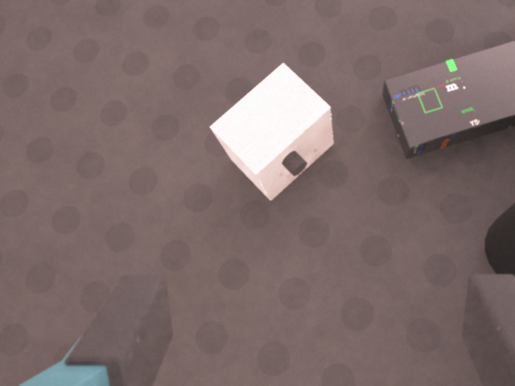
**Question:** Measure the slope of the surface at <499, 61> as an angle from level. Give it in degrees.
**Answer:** 0 deg.

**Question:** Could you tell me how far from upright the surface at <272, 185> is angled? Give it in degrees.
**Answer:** 0 deg.

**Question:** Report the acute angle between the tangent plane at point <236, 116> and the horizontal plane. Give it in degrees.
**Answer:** 0 deg.

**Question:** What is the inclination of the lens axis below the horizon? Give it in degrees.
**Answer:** 71 deg.

